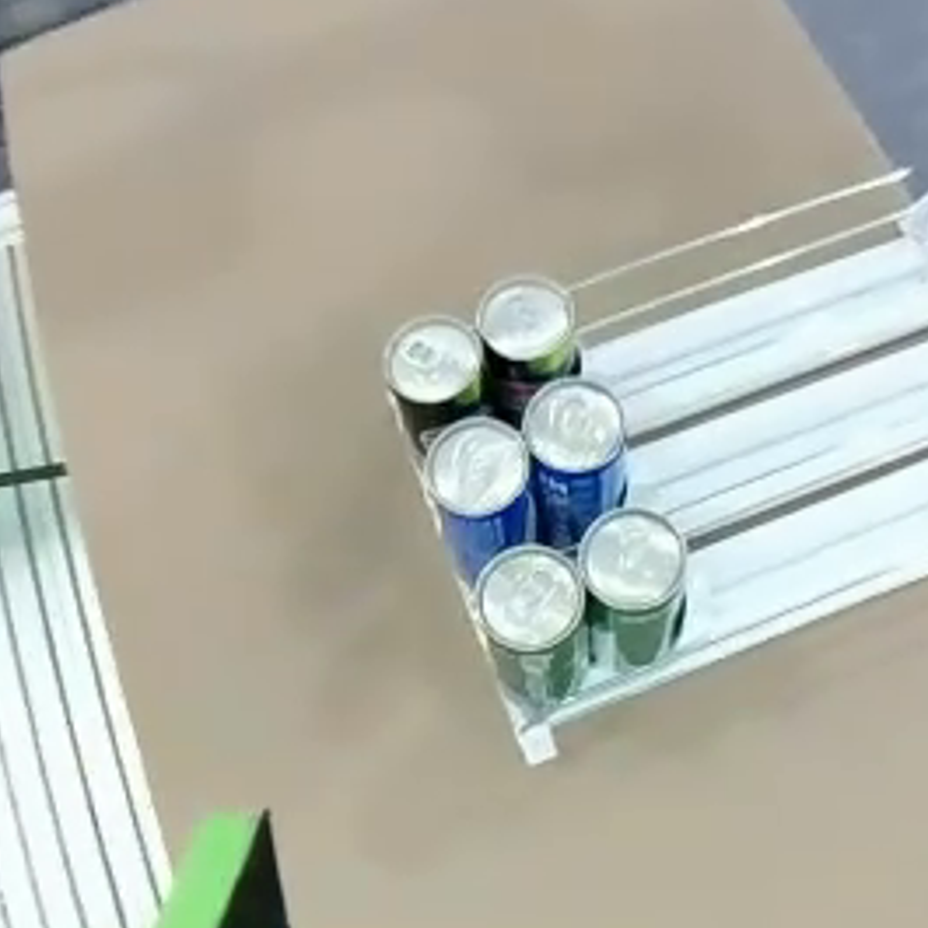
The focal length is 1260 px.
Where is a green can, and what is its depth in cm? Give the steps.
Location: (635, 548)
Edges: (586, 588), (684, 588)
Size in the image = 684 - 586 = 98 px
Physical size ≈ 4.7 cm
Distance from the camera = focal length * physical size / size in the image = 1260 * 4.7 / 98 = 60.4 cm
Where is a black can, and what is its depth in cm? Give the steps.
Location: (523, 320)
Edges: (485, 355), (574, 340)
Size in the image = sqrt((574 - 485)^2 + (355 - 340)^2) = 90 px
Physical size ≈ 4.8 cm
Distance from the camera = focal length * physical size / size in the image = 1260 * 4.8 / 90 = 67.2 cm
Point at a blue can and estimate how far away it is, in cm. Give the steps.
Location: (478, 460)
Edges: (443, 510), (528, 479)
Size in the image = sqrt((528 - 443)^2 + (510 - 479)^2) = 90 px
Physical size ≈ 4.5 cm
Distance from the camera = focal length * physical size / size in the image = 1260 * 4.5 / 90 = 63.0 cm
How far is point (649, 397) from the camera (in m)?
0.782
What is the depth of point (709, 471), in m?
0.763
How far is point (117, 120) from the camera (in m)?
0.888
